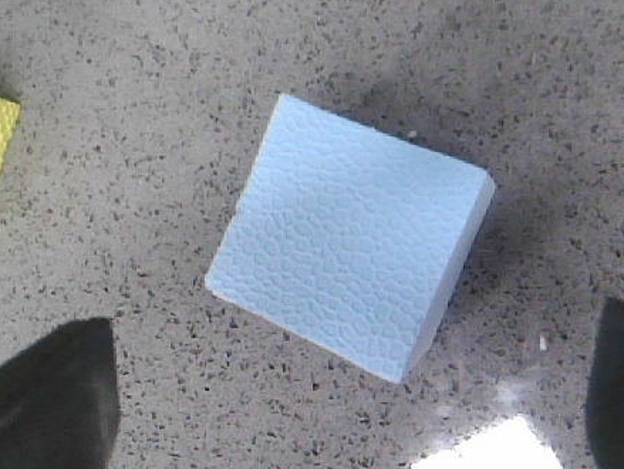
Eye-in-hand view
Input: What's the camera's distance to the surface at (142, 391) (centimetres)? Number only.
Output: 26.6
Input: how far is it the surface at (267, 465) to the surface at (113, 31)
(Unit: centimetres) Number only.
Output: 17.2
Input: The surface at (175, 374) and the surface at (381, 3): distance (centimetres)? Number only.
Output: 15.3
